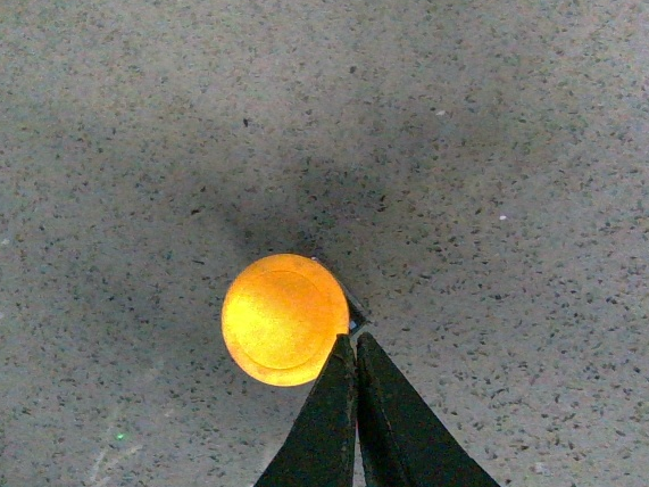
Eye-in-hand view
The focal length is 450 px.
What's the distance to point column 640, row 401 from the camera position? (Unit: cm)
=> 17.7 cm
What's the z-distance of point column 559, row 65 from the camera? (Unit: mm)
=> 200 mm
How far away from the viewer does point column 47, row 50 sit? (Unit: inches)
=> 9.6 in
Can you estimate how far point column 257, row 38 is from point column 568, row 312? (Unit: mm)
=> 192 mm
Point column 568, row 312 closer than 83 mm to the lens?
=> nope
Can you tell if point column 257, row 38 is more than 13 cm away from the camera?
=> yep
